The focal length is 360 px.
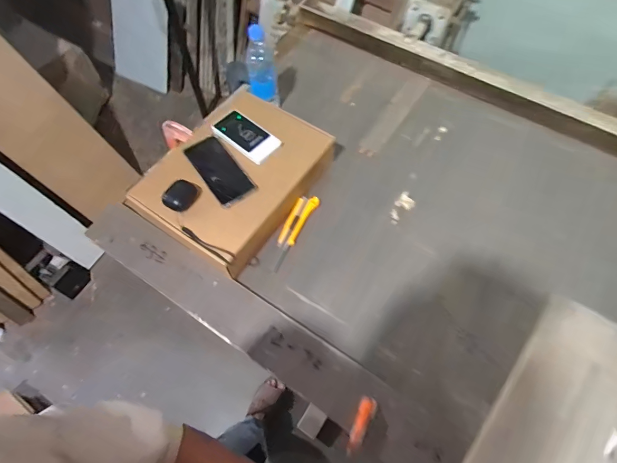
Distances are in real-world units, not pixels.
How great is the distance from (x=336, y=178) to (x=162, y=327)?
1002 millimetres

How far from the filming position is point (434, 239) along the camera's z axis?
0.733 meters

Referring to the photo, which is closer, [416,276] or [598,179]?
[416,276]

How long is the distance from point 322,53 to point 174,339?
1.147 meters

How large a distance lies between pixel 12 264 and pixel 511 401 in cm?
161.6

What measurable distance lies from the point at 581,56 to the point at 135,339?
6.699 ft

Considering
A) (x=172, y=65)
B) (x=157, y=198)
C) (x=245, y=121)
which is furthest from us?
(x=172, y=65)

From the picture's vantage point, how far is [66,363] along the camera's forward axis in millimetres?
1369

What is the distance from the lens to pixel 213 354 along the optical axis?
1.445 meters

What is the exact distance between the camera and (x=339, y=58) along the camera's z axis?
1.003 metres

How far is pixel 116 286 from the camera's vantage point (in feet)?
4.512

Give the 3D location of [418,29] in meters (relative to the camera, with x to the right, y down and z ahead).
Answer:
(0.333, -0.609, 1.095)

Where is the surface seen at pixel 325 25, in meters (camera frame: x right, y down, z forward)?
(0.051, -0.613, 1.082)

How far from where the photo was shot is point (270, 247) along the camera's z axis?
73.7 centimetres

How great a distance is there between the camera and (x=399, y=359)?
0.632 metres

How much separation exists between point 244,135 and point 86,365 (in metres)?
1.179

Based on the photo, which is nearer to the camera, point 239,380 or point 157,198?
point 157,198

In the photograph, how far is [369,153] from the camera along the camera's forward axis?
0.848m

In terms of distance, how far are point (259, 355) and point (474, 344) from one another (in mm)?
396

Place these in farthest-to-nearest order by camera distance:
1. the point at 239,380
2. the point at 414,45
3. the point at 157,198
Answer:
the point at 239,380, the point at 414,45, the point at 157,198

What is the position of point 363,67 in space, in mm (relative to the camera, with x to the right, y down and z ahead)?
(149, -444, 983)

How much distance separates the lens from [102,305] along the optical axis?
1.373 m
